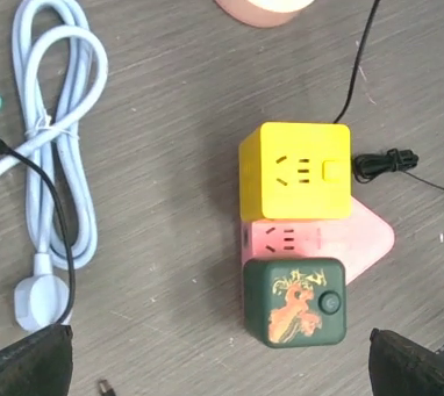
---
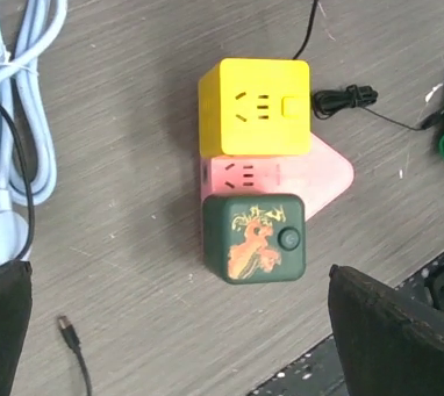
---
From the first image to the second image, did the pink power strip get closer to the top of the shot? Yes
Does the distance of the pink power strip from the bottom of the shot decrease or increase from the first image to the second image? Increase
